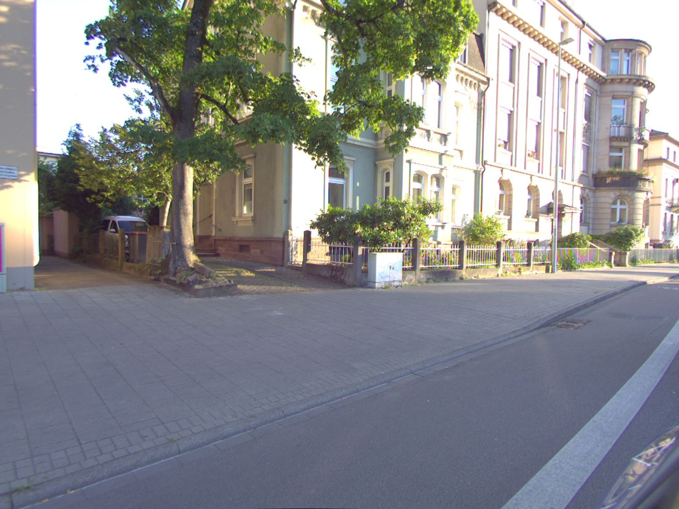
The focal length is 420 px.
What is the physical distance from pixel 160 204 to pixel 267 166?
4.28 metres

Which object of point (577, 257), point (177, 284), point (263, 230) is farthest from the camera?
point (577, 257)

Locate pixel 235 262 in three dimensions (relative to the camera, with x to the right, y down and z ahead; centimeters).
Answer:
(-366, 29, 1458)

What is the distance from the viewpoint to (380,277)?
11853 millimetres

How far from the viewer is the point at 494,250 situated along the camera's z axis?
59.1 feet

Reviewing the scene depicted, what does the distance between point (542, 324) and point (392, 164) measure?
31.8 ft

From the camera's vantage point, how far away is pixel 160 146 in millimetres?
8464

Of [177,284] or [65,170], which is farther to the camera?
[65,170]

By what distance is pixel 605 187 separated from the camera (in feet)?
110

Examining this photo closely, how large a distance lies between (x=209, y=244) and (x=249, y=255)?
3283mm

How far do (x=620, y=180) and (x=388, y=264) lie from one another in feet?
96.5

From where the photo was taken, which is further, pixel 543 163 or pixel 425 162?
pixel 543 163

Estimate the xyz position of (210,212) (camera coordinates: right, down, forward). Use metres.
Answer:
(-6.27, -1.96, 19.99)

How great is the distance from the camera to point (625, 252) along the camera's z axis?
27821 millimetres

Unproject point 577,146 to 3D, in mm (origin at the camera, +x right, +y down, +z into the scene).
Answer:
(16641, -7303, 30903)

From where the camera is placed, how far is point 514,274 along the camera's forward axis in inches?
675

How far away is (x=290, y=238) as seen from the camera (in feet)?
46.7

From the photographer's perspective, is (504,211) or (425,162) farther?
(504,211)

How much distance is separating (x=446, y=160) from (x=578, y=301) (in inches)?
359

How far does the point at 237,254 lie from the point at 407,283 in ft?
23.9

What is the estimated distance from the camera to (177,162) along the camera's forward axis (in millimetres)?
9787

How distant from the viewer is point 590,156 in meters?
33.3

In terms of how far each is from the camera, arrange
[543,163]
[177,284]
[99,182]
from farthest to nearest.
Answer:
[543,163] > [99,182] > [177,284]
